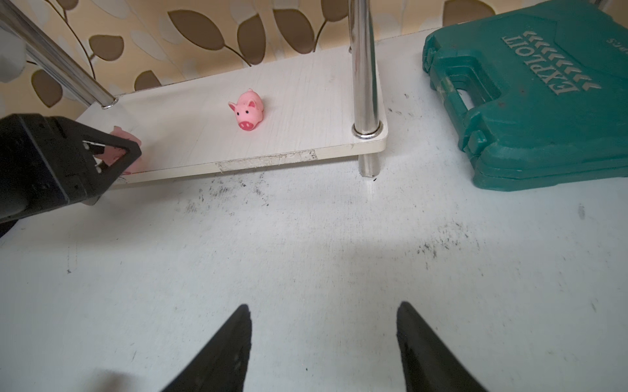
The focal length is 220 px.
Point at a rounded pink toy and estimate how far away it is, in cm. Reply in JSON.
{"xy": [247, 109], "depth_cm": 26.3}
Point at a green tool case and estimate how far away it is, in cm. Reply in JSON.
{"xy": [537, 61], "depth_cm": 23.1}
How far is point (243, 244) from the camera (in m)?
0.270
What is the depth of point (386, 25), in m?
0.454
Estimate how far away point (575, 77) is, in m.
0.209
